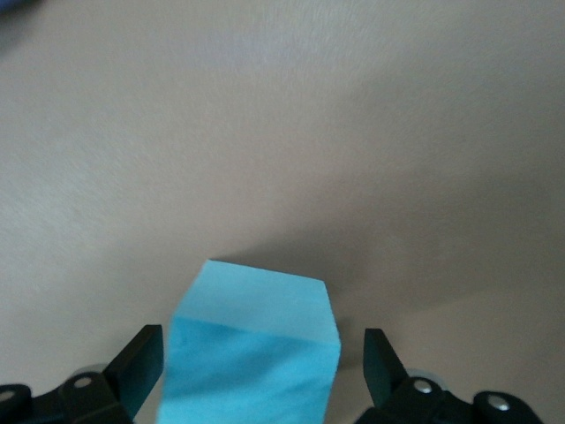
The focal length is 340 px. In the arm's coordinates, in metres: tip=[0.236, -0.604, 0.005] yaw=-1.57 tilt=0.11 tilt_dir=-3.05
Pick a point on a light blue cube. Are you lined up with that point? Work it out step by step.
Light blue cube: at (251, 349)
Where the gripper would land: (263, 345)
Gap right in the picture ≈ -0.002 m
Gap up in the picture ≈ 0.024 m
Picture right, in the arm's axes = (cos(yaw), sin(yaw)) = (cos(-1.57), sin(-1.57)) = (0.001, -1.000)
Picture up, in the arm's axes = (-sin(yaw), cos(yaw)) = (1.000, 0.001)
Move = gap right · picture right + gap up · picture up = -0.002 · (0.001, -1.000) + 0.024 · (1.000, 0.001) = (0.024, 0.002) m
New position = tip + move = (0.236, -0.604) + (0.024, 0.002) = (0.260, -0.602) m
Length of the move = √(0.024² + 0.002²) = 0.024 m
Lined up (within 0.02 m)? 0.024 ≥ 0.02, so no
